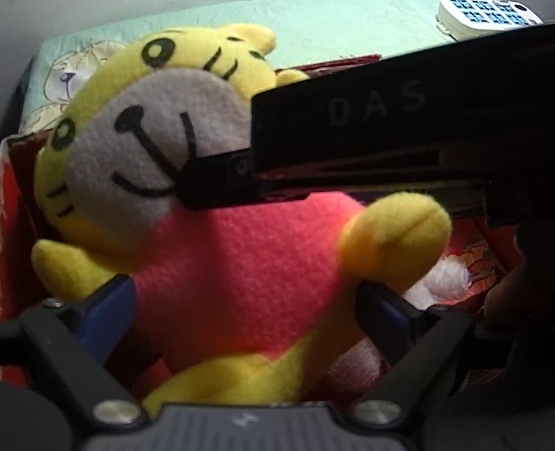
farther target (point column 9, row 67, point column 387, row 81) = Point column 9, row 67.
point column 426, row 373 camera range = 7.6 centimetres.
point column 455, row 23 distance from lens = 52.6 centimetres.
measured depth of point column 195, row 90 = 15.7 centimetres.
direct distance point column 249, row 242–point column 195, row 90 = 5.9 centimetres.
